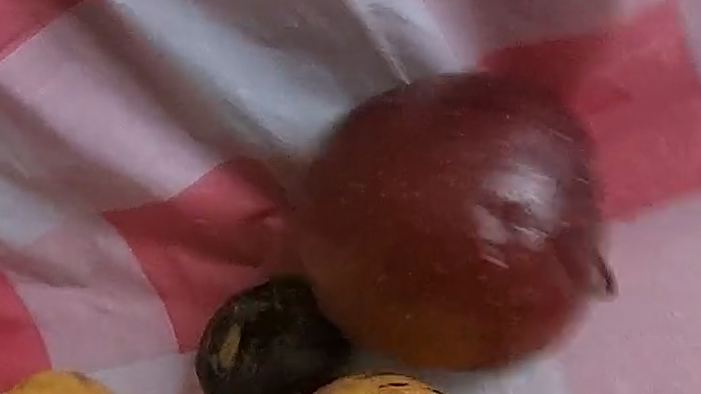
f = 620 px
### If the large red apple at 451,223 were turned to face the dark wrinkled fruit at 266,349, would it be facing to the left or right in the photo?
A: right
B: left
B

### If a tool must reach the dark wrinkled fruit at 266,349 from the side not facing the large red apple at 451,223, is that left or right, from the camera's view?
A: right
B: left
B

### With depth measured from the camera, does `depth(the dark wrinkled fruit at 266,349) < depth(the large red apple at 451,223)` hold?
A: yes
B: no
B

